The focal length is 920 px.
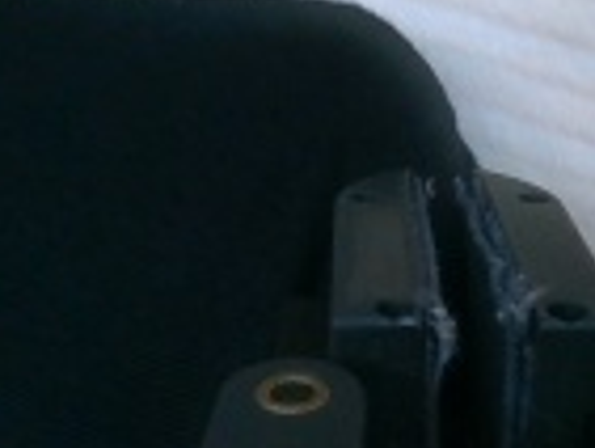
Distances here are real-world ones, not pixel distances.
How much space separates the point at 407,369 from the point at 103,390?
64mm

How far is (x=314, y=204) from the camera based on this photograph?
0.415 ft

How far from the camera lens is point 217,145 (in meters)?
0.140

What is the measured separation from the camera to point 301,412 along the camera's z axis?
7.0 cm

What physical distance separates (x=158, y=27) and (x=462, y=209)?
80mm

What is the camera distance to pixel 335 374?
2.94 inches

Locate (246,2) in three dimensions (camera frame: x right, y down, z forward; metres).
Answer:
(-0.008, -0.038, 0.156)

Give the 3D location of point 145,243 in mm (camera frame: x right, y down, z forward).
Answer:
(-22, 3, 137)

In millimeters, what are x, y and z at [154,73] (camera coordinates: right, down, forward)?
(-24, -25, 154)

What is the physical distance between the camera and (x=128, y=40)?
16.1cm

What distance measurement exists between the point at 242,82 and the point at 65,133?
33mm

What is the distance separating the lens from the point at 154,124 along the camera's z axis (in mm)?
148

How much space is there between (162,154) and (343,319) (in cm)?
7.4

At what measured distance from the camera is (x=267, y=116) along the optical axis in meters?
0.138

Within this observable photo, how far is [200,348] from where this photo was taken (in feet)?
0.412

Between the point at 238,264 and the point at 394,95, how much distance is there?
0.106ft

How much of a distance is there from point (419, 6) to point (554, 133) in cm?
3.2

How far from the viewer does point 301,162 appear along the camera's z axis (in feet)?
0.430
